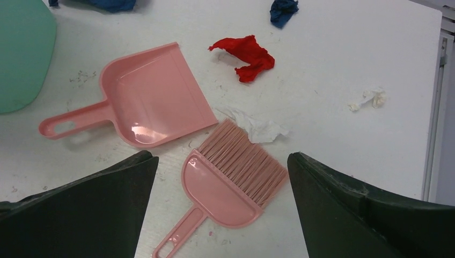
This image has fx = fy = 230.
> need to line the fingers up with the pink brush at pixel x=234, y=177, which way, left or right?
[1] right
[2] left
[1] right
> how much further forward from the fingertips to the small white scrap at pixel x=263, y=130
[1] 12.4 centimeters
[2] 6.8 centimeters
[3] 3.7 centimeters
[1] 12.4 centimeters
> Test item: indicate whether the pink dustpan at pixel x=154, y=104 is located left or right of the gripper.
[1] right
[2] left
[2] left
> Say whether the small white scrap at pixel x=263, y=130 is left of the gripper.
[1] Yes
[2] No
[2] No
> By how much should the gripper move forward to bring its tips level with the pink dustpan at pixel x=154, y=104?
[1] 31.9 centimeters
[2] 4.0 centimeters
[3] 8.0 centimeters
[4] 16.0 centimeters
[4] 16.0 centimeters
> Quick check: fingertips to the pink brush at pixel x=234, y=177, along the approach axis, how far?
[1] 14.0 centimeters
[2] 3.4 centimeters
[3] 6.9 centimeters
[3] 6.9 centimeters
